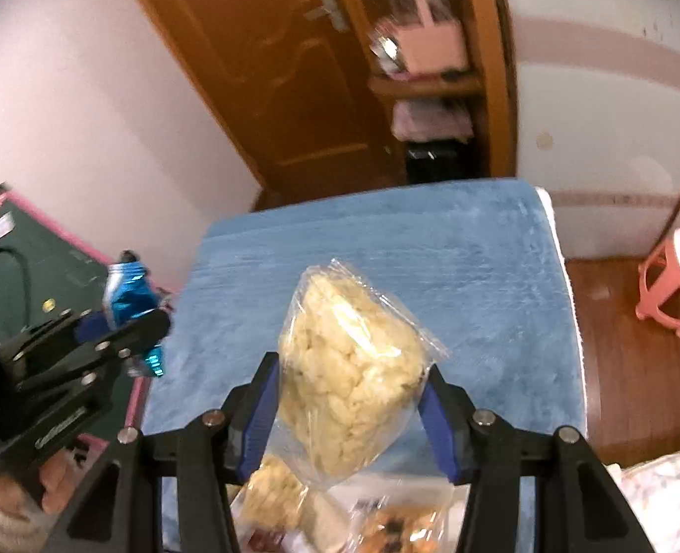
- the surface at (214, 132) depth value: 136.4 cm
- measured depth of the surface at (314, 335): 11.3 cm
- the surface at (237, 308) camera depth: 48.7 cm
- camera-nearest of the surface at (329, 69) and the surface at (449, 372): the surface at (449, 372)
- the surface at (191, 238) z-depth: 126.8 cm
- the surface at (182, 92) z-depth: 112.5 cm
